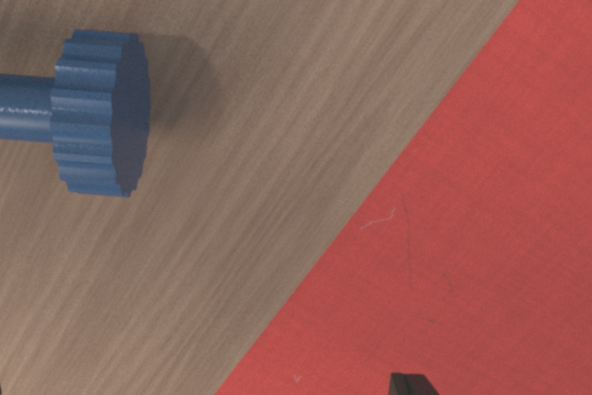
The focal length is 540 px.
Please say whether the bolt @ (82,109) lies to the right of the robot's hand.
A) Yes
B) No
B) No
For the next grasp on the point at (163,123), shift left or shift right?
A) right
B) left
B) left
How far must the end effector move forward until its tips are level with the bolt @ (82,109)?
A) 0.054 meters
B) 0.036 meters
B) 0.036 meters
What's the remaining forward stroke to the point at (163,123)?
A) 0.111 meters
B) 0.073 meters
B) 0.073 meters
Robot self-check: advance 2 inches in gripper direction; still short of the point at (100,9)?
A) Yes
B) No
A) Yes
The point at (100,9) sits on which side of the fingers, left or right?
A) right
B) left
B) left
